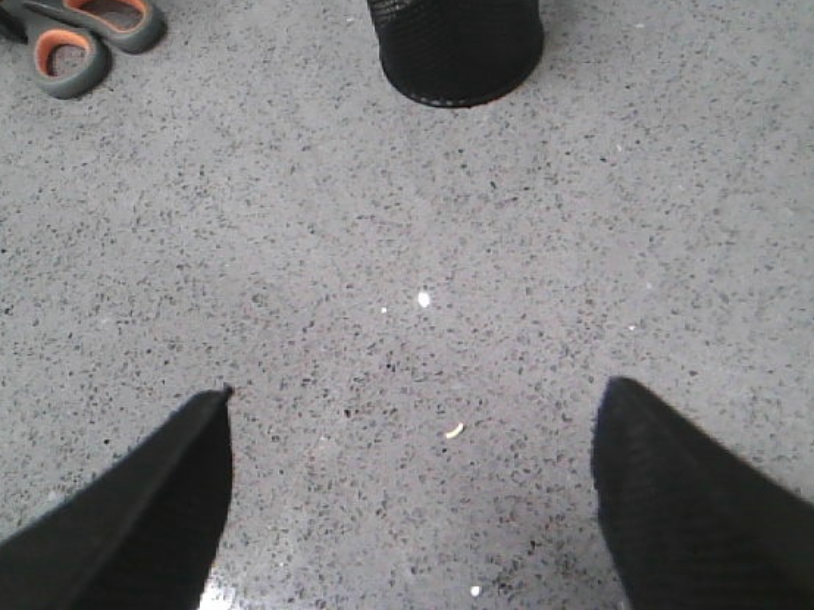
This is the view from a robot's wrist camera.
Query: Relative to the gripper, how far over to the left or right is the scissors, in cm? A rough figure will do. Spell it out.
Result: Left: twenty centimetres
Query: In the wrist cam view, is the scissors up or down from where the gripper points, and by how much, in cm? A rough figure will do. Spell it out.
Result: Up: four centimetres
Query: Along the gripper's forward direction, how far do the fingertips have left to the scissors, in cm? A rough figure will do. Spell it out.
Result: Thirty-four centimetres
